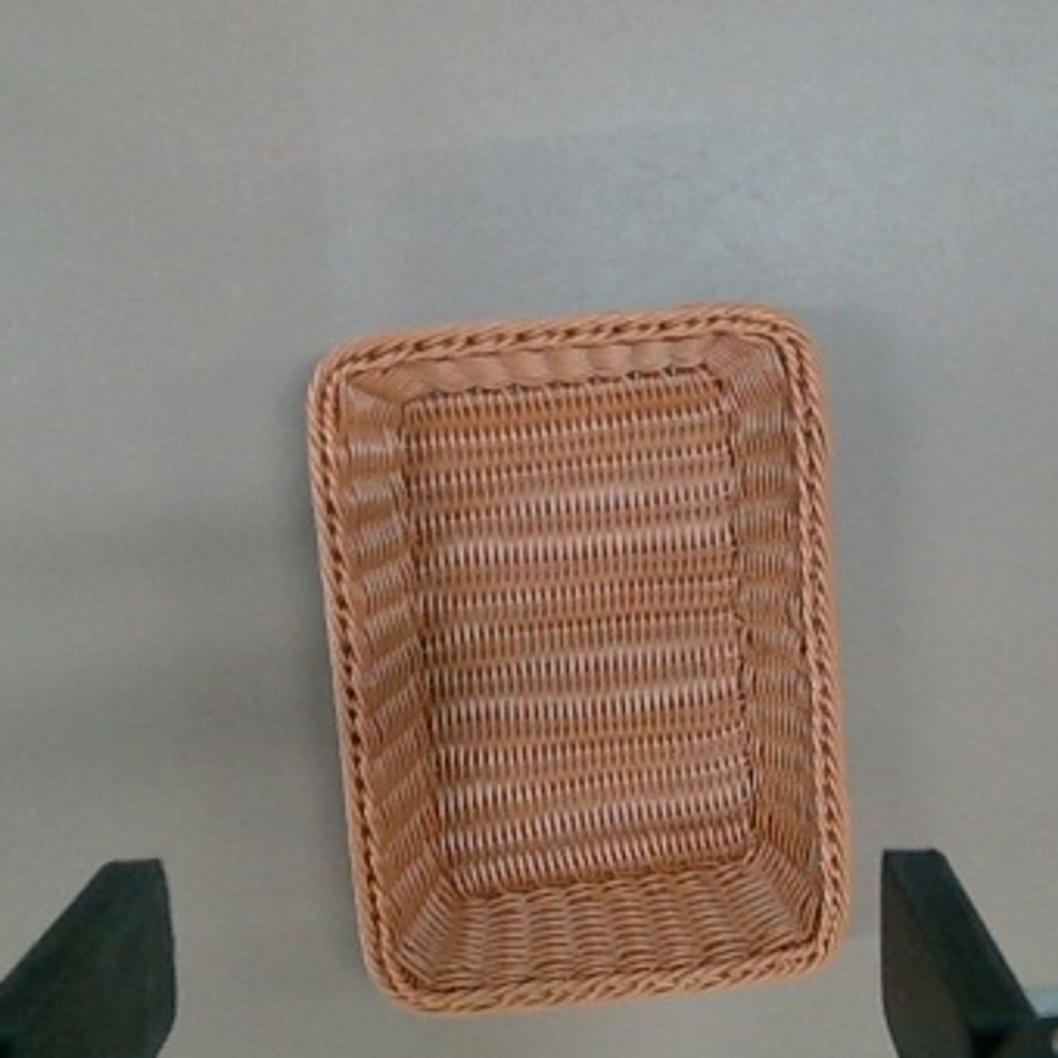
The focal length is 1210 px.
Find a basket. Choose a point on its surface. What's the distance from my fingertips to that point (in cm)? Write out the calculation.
Where the fingertips would meet: pixel (528, 875), depth ≈ 16.4 cm
Basket: pixel (577, 508), depth ≈ 63.1 cm
Ahead = object depth - fingertip depth = 63.1 - 16.4 = 46.7 cm
Right of the fingertips ≈ -0.5 cm
Down from the fingertips ≈ -2.3 cm
Distance = √(ahead² + right² + down²) = √(46.7² + (-0.5)² + (-2.3)²) = 46.8 cm
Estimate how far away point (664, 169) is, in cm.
61.9
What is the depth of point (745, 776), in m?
0.650
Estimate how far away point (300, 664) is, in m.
0.638
